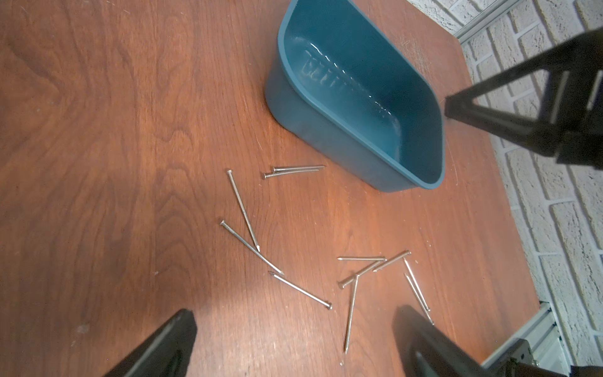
**Question:** Figure out the distance from the fingertips to the box at pixel [294, 107].
**Answer:** About 0.164 metres

**Question:** The nails at pixel [361, 273]: nearer than 0.07 metres to the end effector's fingertips?
**Answer:** No

